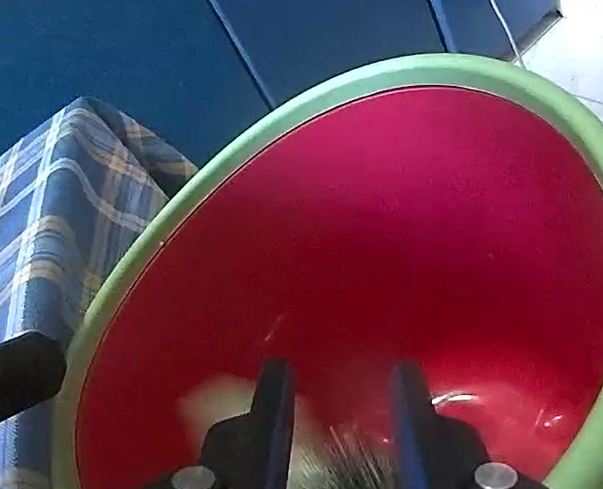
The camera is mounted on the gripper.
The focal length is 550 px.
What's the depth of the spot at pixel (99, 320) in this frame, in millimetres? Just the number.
235
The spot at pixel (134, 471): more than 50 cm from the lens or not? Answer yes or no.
No.
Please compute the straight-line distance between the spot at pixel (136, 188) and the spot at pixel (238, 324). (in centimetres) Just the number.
14.2
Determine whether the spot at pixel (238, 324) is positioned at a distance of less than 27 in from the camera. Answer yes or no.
Yes.
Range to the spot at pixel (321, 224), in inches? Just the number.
10.9
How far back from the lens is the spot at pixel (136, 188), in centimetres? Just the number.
36.4
